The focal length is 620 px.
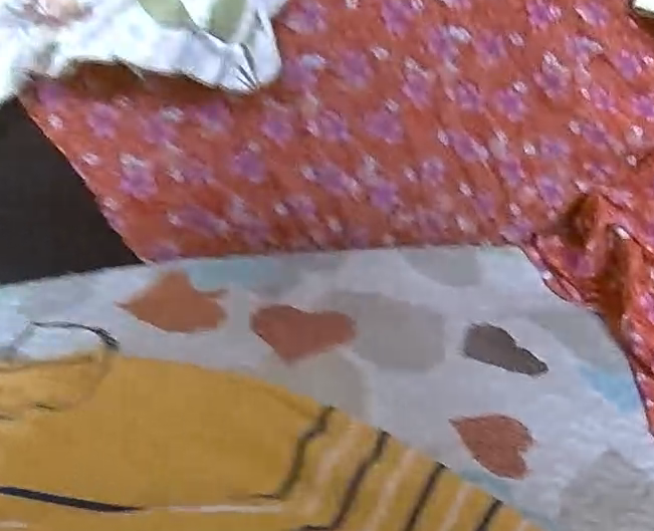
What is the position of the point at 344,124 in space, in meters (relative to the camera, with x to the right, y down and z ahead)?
(0.020, -0.143, 0.614)

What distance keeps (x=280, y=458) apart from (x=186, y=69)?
31.6 cm

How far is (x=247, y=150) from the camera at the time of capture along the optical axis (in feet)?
2.006

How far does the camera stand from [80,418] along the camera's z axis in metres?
0.393

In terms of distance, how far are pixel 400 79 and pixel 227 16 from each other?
0.196 meters

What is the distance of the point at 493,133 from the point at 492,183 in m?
0.058

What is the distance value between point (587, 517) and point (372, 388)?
0.183 metres

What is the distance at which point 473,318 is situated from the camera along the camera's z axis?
0.561 m

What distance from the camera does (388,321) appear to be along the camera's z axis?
54.4 centimetres

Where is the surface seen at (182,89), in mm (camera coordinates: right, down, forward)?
(-132, -177, 578)

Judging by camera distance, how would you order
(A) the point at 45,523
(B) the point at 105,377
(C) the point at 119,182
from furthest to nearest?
(C) the point at 119,182, (B) the point at 105,377, (A) the point at 45,523

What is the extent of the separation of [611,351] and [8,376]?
1.722ft

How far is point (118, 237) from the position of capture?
62.9 centimetres

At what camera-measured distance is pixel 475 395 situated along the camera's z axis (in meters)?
0.459

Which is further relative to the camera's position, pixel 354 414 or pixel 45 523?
pixel 354 414

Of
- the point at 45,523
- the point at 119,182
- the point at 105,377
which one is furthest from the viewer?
the point at 119,182

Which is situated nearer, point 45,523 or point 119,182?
point 45,523

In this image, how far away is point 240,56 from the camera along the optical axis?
0.485 metres

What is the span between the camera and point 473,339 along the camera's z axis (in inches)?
20.82

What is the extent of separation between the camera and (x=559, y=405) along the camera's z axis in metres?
0.458

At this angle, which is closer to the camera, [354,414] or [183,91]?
[354,414]

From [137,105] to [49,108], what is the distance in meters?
0.088

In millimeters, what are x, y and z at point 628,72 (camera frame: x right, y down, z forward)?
(317, -223, 582)
